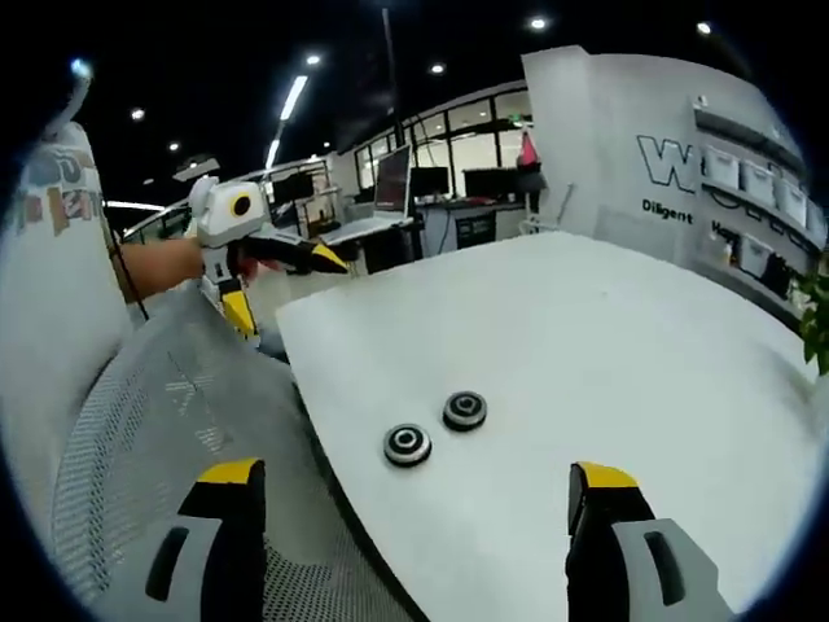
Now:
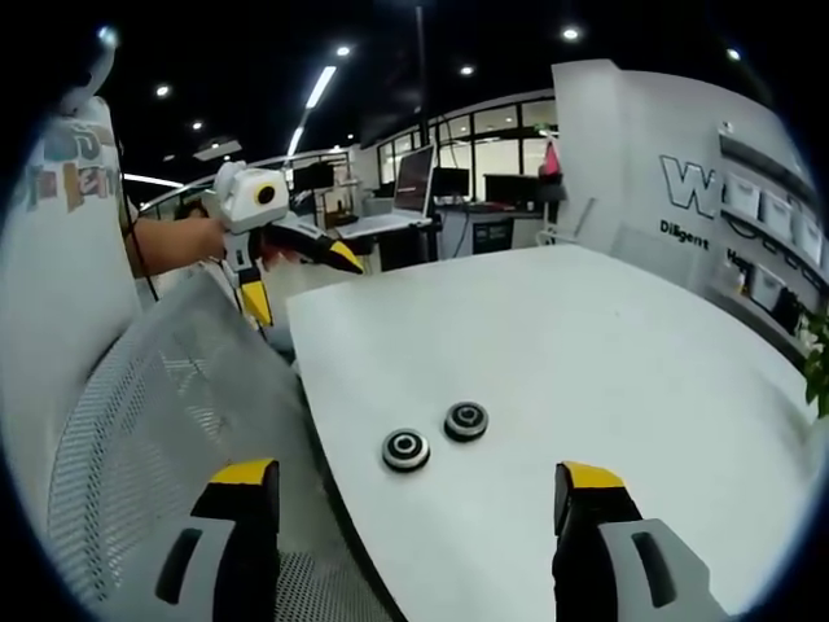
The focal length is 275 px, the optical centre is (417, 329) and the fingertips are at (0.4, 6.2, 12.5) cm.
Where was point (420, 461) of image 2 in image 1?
[422, 455]
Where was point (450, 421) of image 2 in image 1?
[448, 412]
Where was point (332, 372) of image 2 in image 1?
[324, 377]
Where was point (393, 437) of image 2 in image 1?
[393, 433]
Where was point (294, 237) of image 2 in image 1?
[274, 246]
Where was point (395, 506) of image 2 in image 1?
[401, 502]
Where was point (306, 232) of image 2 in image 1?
[285, 240]
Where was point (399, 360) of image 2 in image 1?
[392, 358]
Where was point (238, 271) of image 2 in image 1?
[218, 283]
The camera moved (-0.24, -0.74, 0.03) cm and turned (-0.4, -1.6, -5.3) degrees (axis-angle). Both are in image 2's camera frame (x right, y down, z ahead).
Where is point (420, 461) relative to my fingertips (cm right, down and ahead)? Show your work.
Match in image 1: (422, 455)
Lens distortion: small
With the camera's turn undone = (422, 455) rotated by (0.4, 1.6, 5.3) degrees = (418, 453)
Parallax in y = 453 - 461 = -8 px, too small to triangulate
Depth by eye: about 21.9 cm
Right of the camera: about 0.2 cm
Down from the camera: about 11.5 cm
From the fingertips = (right, down, depth) - fingertips = (0.2, 11.5, 21.9) - (0.4, 6.2, 12.5) = (-0.2, 5.3, 9.4) cm
Between the fingers? no
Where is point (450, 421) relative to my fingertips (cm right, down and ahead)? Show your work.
Match in image 1: (448, 412)
Lens distortion: small
With the camera's turn undone = (448, 412) rotated by (0.4, 1.6, 5.3) degrees = (448, 413)
Parallax in y = 413 - 421 = -8 px, too small to triangulate
Depth by eye: about 25.4 cm
Right of the camera: about 3.1 cm
Down from the camera: about 8.9 cm
From the fingertips = (right, down, depth) - fingertips = (3.1, 8.9, 25.4) - (0.4, 6.2, 12.5) = (2.7, 2.7, 12.9) cm
Between the fingers? no
